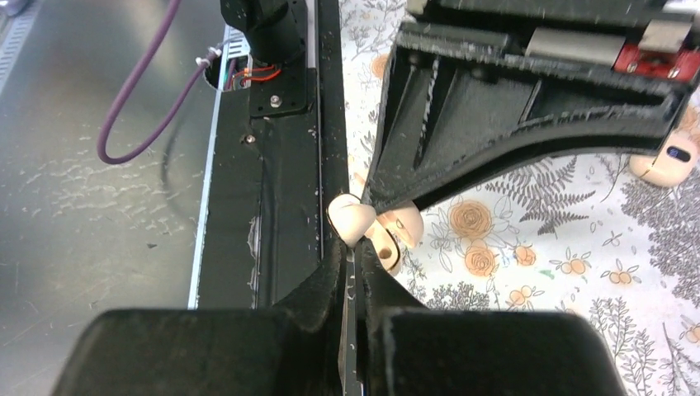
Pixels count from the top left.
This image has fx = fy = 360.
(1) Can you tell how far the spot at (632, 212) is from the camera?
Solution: 32 centimetres
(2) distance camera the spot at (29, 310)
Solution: 36 centimetres
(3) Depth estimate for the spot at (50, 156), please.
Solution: 45 centimetres
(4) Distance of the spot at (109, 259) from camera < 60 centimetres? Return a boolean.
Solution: true
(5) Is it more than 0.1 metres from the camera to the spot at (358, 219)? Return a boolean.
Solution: true
